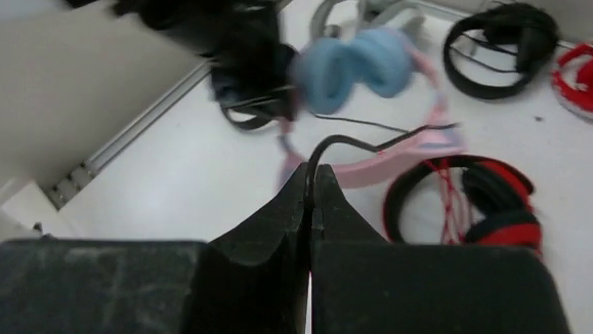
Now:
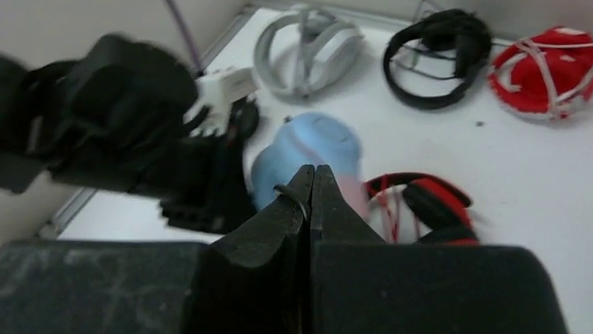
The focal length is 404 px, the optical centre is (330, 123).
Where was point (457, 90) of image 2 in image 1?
[519, 83]
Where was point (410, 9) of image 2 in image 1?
[470, 1]
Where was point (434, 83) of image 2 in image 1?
[494, 74]
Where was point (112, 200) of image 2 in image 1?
[151, 150]
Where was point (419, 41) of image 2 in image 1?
[480, 32]
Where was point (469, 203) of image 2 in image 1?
[532, 190]
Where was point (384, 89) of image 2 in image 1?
[441, 74]
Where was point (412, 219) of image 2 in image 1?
[466, 203]
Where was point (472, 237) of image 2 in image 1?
[535, 222]
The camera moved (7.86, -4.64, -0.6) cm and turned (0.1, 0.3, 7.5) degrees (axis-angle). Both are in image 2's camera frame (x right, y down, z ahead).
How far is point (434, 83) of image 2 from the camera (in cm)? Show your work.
Same point in image 1: (494, 74)
Lens distortion: small
Without the rotation = (494, 74) rotated by (-0.1, -0.3, -7.5) degrees = (484, 54)
Parallax in x = 484 − 434 = 50 px
Pixels from centre = 484 − 330 = 154 px
Depth = (focal length × move right − pixels from centre × move ahead) / parallax = (404 × 7.86 − 154 × (-0.6)) / 50 = (3175.44 − (-92.4)) / 50 = 3267.84 / 50 = 65.4 cm
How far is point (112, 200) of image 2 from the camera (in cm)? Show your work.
Same point in image 1: (151, 150)
Lens distortion: small
Without the rotation = (151, 150) rotated by (-0.1, -0.3, -7.5) degrees = (154, 174)
Parallax in x = 154 − 112 = 42 px
Pixels from centre = 154 − 330 = -176 px
Depth = (focal length × move right − pixels from centre × move ahead) / parallax = (404 × 7.86 − (-176) × (-0.6)) / 42 = (3175.44 − 105.6) / 42 = 3069.84 / 42 = 73.1 cm
